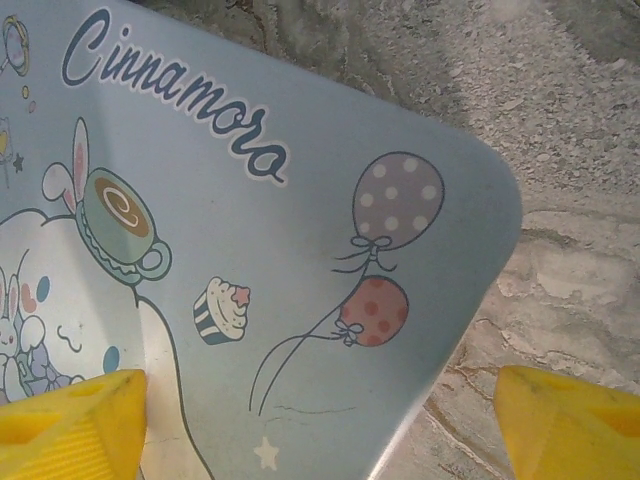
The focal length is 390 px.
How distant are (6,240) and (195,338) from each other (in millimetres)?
77

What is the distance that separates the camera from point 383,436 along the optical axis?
0.251ft

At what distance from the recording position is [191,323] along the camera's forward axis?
91 mm

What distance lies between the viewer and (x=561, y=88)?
12.2 cm

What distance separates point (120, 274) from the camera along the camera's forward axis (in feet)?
0.33

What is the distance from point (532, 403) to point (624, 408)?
15mm

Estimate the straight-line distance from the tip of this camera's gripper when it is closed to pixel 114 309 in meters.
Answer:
0.06

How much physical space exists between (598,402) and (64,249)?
0.431 feet

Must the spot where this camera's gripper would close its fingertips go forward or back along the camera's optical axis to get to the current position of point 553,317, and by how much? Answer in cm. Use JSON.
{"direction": "forward", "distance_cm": 2.7}

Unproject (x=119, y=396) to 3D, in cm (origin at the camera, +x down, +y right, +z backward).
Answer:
(3.3, -4.2, -8.1)

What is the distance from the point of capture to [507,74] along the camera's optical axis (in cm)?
12.9

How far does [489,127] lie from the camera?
0.13 m

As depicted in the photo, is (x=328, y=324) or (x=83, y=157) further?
(x=83, y=157)

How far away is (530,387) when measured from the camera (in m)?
0.08

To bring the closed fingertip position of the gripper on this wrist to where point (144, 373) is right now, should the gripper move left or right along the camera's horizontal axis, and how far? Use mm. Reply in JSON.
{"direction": "left", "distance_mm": 43}

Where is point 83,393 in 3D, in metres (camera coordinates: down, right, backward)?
(0.031, -0.049, -0.079)

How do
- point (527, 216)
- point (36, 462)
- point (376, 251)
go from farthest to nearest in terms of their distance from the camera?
point (527, 216) > point (376, 251) > point (36, 462)

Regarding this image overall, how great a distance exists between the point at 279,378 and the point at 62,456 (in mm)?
39

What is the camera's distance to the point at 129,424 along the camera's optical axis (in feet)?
0.28

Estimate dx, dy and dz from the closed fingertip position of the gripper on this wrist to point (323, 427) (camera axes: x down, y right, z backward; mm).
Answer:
(3, -1, 14)

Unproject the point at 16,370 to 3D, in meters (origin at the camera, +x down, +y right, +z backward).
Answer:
(0.039, -0.090, -0.114)

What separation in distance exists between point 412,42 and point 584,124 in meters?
0.07

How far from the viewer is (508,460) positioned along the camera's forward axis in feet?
0.41

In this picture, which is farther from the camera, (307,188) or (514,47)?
(514,47)

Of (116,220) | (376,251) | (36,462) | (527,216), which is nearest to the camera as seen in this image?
(36,462)

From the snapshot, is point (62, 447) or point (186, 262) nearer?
point (62, 447)

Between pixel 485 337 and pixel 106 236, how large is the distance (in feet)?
0.39
